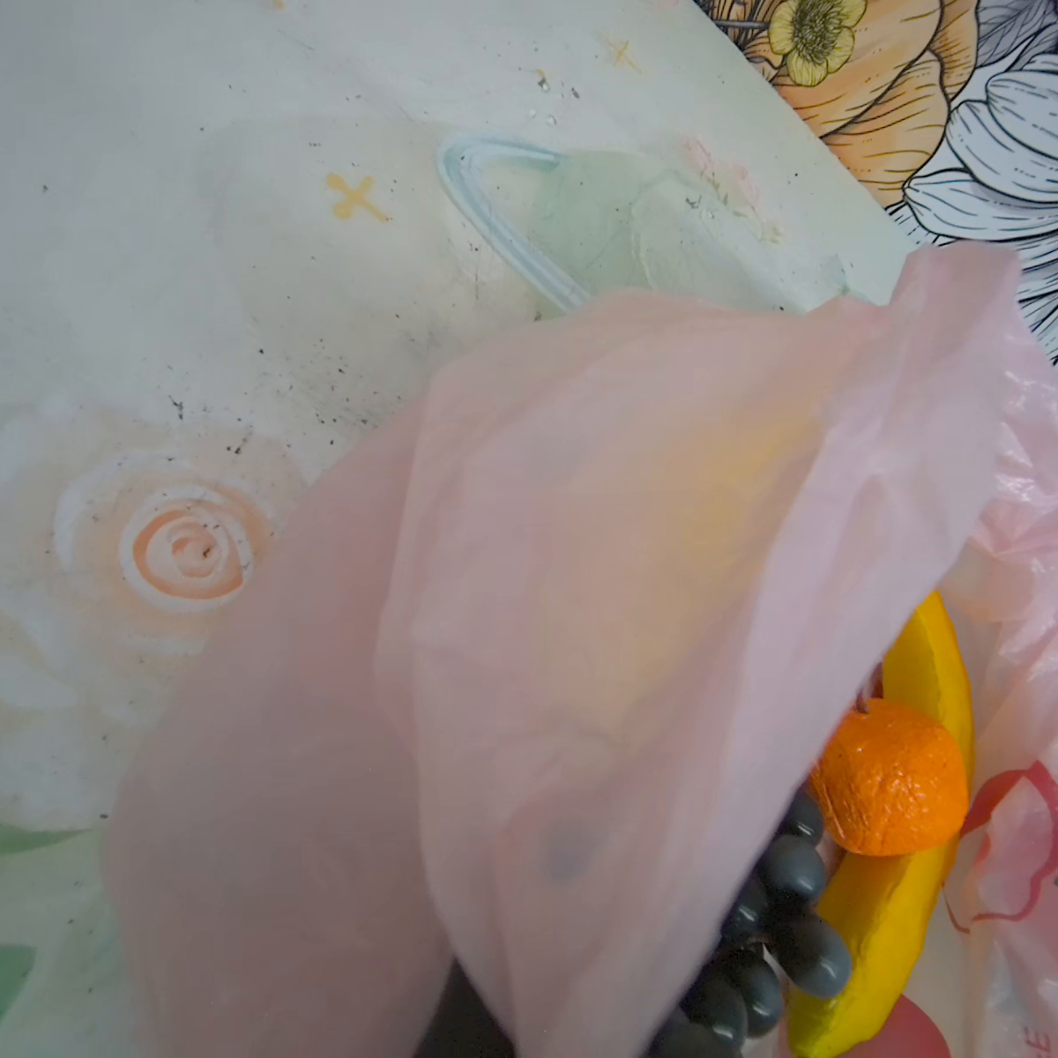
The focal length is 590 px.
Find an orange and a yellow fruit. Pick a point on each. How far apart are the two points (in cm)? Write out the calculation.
Orange: pixel (890, 787), depth ≈ 20.0 cm
Yellow fruit: pixel (879, 901), depth ≈ 19.8 cm
Gap in the image plane ≈ 3.5 cm
Depth gap = 20.0 - 19.8 = 0.2 cm
Total distance = √(gap in the image plane² + depth gap²) = √(3.5² + 0.2²) = 3.5 cm
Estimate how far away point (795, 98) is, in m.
0.433
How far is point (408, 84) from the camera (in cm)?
24.9
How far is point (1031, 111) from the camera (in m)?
0.391
